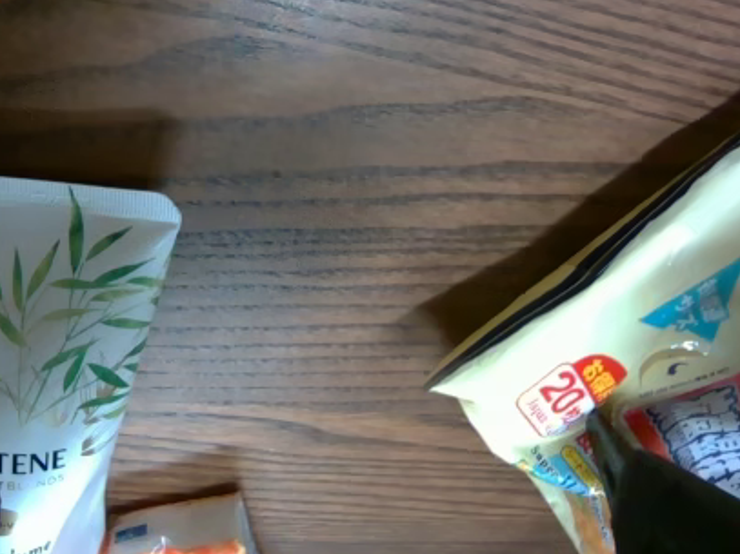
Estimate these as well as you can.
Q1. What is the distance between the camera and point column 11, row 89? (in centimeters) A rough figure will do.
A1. about 13 cm

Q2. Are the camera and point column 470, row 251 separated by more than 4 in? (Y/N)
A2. Y

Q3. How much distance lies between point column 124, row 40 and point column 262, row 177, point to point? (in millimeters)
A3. about 49 mm

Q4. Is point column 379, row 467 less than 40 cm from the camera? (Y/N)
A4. Y

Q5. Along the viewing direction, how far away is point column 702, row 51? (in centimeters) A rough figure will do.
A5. about 18 cm

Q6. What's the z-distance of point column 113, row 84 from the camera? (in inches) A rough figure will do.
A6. about 5 in

